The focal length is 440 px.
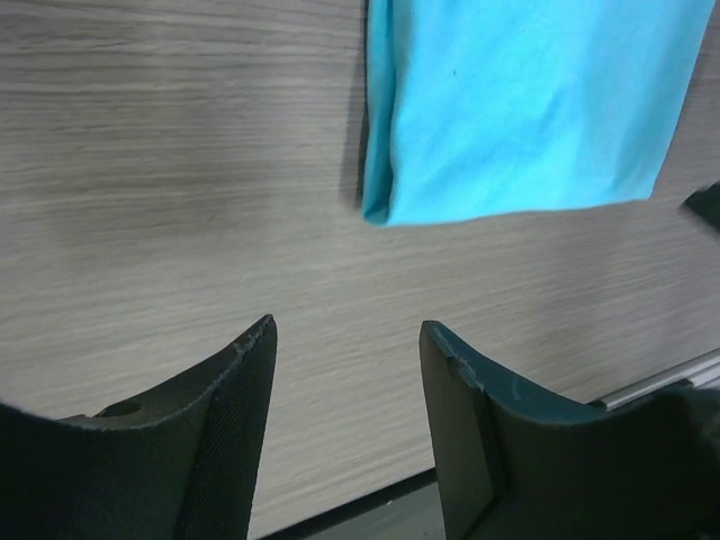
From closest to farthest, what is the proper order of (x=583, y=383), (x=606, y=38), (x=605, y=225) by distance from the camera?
(x=606, y=38), (x=605, y=225), (x=583, y=383)

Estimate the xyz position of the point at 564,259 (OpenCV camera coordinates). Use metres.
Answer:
(0.140, -0.009, 0.302)

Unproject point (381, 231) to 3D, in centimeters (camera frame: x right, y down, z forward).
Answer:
(1.0, -2.0, 21.9)

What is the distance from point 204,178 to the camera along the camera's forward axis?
0.169 meters

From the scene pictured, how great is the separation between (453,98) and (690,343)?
463mm

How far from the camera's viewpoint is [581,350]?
36.9 cm

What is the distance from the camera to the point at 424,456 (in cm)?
32.5

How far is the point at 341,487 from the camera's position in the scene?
29.2 cm

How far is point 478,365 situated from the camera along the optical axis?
0.329 ft

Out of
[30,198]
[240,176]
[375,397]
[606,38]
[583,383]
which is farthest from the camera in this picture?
[583,383]

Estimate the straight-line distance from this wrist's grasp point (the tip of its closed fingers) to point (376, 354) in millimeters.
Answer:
110

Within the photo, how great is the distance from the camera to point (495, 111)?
20.1 centimetres

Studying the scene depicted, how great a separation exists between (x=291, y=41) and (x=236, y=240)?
0.264 ft

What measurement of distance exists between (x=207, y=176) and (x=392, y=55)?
86mm

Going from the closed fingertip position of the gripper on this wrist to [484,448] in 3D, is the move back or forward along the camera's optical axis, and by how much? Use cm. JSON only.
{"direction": "back", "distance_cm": 7.1}

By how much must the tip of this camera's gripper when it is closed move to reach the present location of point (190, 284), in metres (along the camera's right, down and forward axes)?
(-0.068, -0.013, 0.035)

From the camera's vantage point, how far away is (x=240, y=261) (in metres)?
0.191

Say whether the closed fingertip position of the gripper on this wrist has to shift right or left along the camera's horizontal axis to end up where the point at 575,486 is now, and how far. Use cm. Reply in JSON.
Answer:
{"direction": "right", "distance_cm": 3.0}

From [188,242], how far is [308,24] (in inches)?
3.76

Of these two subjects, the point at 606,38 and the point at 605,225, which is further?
the point at 605,225

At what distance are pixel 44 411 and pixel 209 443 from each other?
0.142m

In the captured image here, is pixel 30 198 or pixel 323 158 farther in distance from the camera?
pixel 323 158

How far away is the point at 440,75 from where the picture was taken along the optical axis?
0.583ft

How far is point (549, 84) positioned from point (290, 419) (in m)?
0.217

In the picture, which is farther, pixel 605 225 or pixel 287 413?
pixel 605 225

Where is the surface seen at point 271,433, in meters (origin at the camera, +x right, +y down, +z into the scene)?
(-0.049, 0.089, 0.242)

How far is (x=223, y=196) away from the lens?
0.175 meters
